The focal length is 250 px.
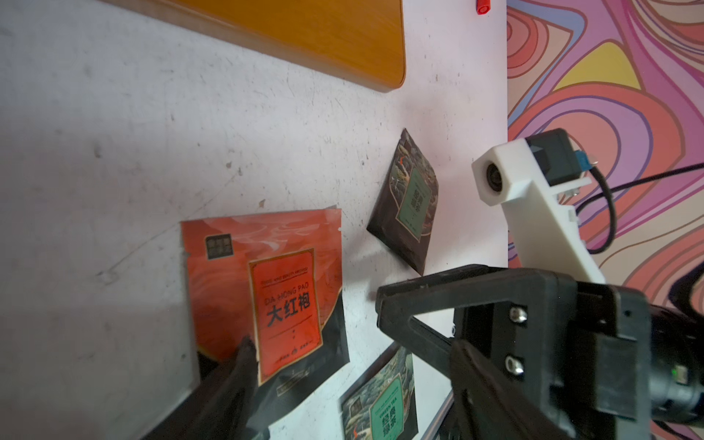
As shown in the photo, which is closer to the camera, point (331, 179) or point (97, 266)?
point (97, 266)

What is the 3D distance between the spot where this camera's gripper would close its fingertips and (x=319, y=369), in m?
0.051

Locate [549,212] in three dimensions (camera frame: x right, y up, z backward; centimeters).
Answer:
(11.0, 0.2, -13.8)

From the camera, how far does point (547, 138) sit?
0.145 m

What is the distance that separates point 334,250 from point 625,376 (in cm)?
13.2

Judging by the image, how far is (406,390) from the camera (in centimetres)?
19.9

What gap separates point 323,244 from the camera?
0.137 meters

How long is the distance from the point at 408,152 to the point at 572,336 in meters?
0.145

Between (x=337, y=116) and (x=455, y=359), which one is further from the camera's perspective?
(x=337, y=116)

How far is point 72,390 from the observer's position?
0.071 metres

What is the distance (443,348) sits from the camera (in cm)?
12.1

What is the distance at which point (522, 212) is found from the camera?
0.508ft

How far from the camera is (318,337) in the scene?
0.436 feet

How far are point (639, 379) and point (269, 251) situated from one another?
156 millimetres

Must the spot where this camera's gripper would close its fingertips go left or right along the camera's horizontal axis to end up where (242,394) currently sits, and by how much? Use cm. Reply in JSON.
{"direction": "left", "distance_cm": 3.8}

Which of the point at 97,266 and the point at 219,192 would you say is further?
the point at 219,192

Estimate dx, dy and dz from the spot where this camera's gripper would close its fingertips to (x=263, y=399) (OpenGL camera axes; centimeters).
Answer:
(-4.0, -2.5, -1.3)

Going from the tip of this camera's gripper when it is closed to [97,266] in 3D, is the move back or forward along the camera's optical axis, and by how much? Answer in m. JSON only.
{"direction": "back", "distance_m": 0.021}

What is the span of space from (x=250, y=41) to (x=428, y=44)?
0.189 meters

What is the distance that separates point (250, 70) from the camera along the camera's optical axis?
0.107 meters

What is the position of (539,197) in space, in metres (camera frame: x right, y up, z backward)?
(0.107, 0.010, -0.140)

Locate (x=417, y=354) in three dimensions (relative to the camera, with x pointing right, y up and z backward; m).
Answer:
(0.032, -0.065, -0.124)

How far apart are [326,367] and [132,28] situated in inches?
6.24

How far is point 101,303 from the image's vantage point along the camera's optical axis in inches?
2.96

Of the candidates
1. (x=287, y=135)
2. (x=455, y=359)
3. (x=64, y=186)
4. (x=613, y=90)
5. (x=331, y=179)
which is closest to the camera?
(x=64, y=186)

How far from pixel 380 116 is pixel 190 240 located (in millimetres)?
140

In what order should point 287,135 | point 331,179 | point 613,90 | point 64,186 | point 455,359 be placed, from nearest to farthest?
point 64,186, point 455,359, point 287,135, point 331,179, point 613,90
